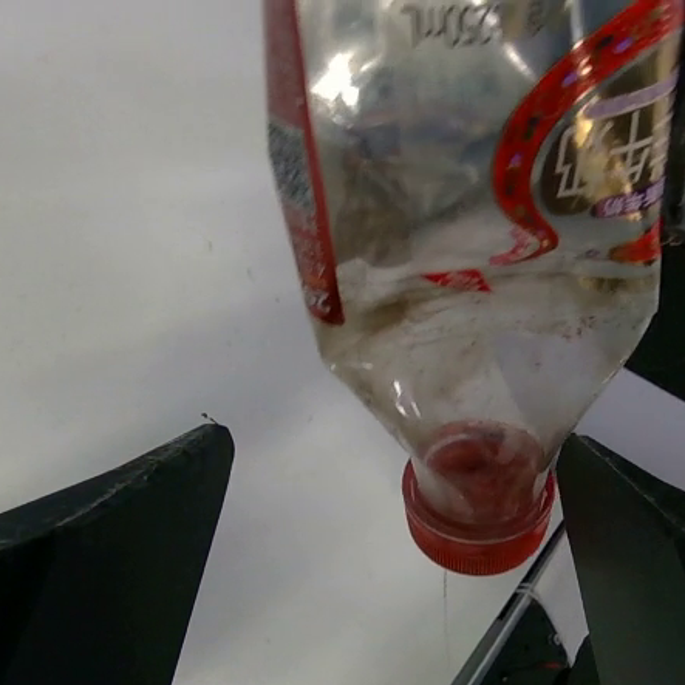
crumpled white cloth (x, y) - no crumpled white cloth visible
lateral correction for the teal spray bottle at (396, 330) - not in the image
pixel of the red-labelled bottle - (463, 232)
